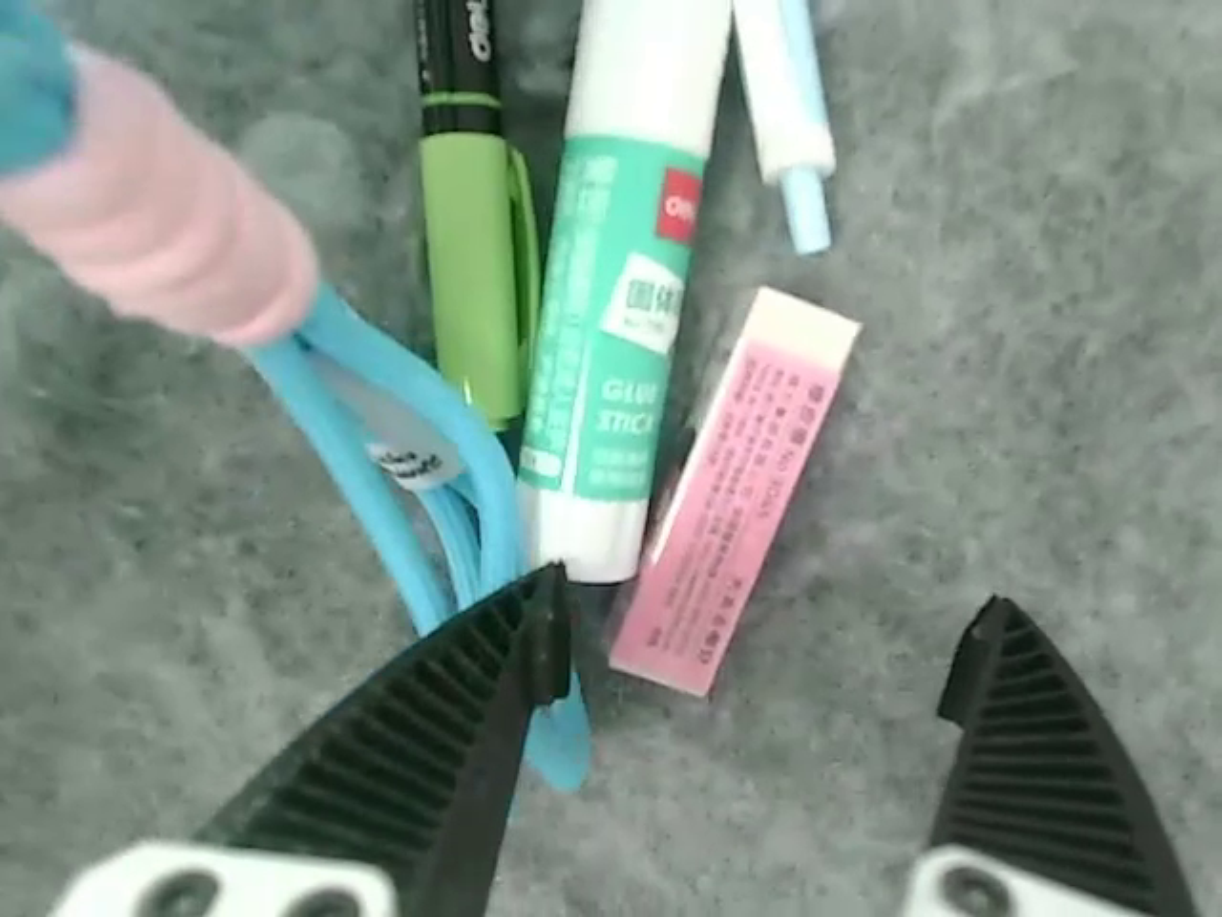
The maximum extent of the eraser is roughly 6.3 cm.
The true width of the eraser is 1.7 cm.
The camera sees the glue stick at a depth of 12.1 cm.
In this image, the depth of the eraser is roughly 13.2 cm.
